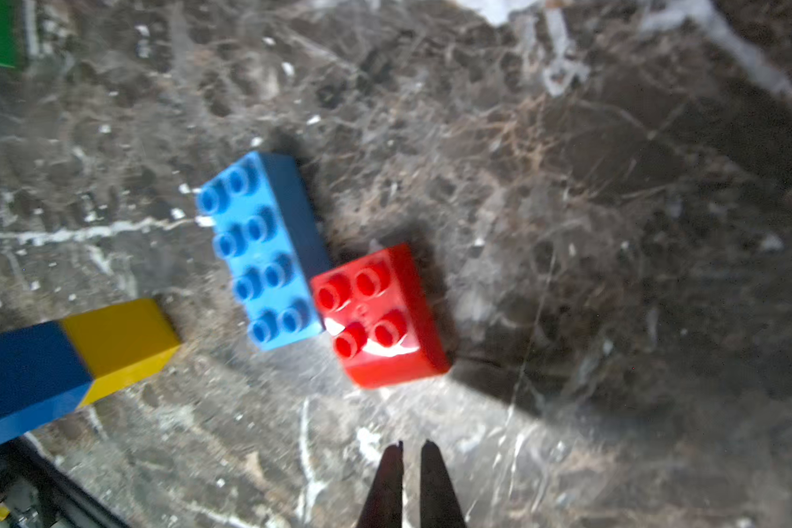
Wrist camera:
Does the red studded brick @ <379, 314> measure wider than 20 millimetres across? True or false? true
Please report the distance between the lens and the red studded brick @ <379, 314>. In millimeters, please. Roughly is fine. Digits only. 104
